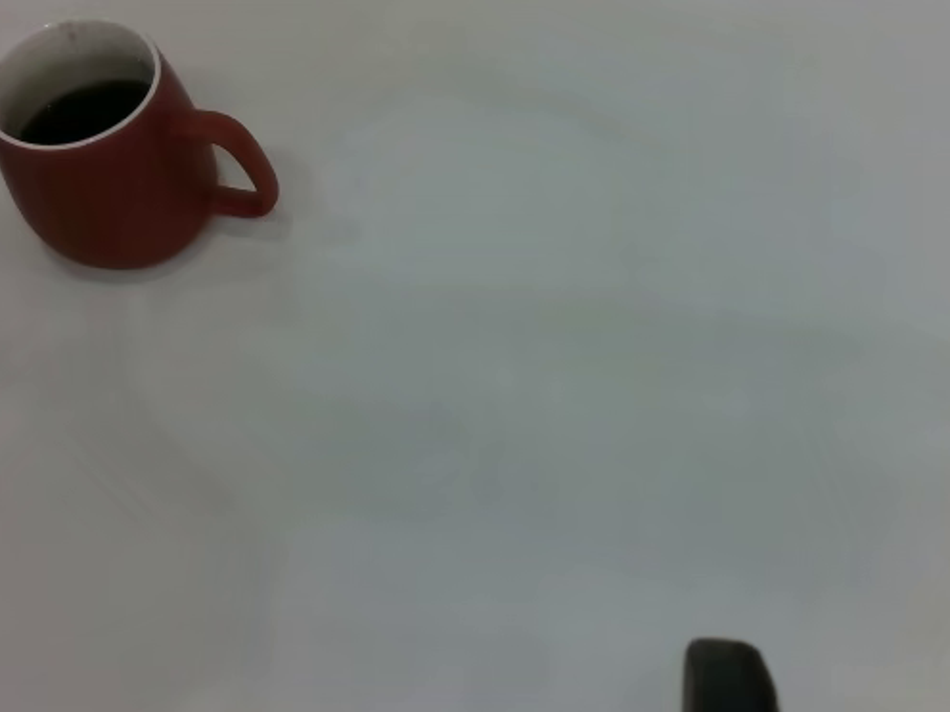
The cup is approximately 9.7 cm in width.
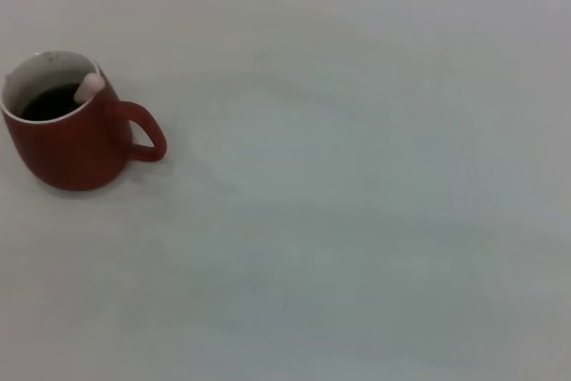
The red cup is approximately 9.6 cm in width.
